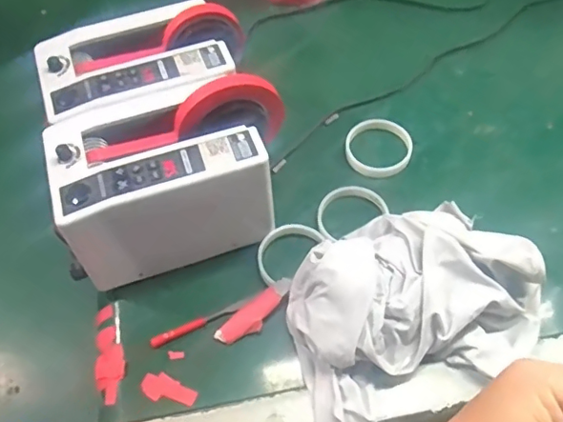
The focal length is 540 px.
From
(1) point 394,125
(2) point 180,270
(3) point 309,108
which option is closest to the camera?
(2) point 180,270

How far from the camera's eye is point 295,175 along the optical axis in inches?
26.95

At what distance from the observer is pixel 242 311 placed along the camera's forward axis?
57.8cm

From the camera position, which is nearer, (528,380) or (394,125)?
(528,380)

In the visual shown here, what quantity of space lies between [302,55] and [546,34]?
37.0cm

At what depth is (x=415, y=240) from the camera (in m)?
0.556

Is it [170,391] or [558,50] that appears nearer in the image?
[170,391]

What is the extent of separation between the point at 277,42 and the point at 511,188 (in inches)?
15.64

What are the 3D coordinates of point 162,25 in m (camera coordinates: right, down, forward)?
(-0.143, -0.223, 0.648)

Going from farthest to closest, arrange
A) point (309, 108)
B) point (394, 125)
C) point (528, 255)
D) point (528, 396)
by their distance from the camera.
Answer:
point (309, 108), point (394, 125), point (528, 255), point (528, 396)

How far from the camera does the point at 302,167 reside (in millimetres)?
690

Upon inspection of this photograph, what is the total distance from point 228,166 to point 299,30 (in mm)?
391

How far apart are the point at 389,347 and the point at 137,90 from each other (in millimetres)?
373

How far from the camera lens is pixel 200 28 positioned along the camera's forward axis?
0.624m

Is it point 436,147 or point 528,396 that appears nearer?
point 528,396

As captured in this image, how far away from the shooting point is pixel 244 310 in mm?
579

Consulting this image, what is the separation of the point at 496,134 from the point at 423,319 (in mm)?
315

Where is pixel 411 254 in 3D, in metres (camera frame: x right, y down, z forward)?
(0.132, 0.045, 0.547)

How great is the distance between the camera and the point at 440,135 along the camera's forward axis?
708mm

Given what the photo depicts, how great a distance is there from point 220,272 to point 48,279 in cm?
143.2

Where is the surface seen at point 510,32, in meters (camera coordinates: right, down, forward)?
(0.348, -0.272, 0.822)

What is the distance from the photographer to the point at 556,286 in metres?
0.587

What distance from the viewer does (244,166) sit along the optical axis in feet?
1.721
